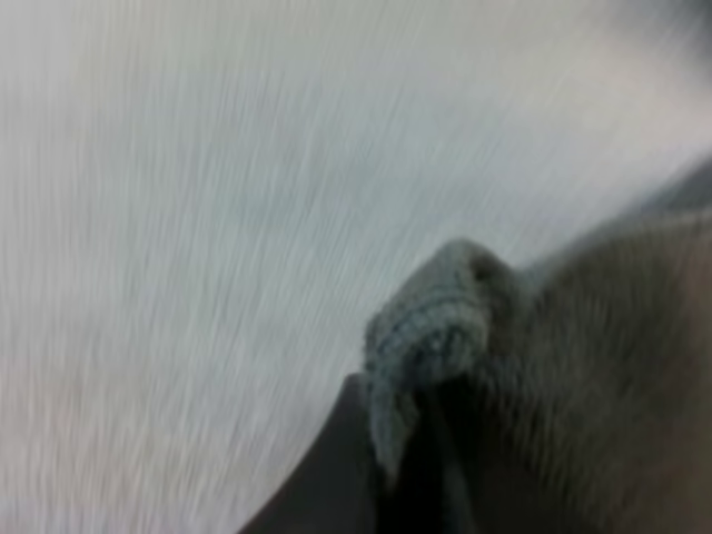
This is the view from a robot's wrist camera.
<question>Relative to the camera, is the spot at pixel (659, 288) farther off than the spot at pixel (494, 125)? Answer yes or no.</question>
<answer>No.</answer>
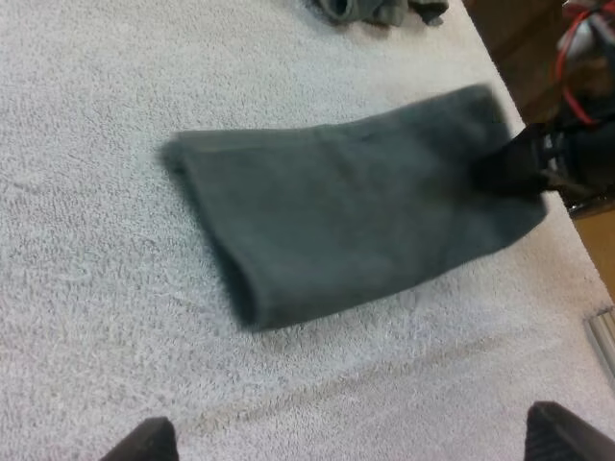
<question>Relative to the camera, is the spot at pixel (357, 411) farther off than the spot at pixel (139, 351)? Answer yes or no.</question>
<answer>Yes.</answer>
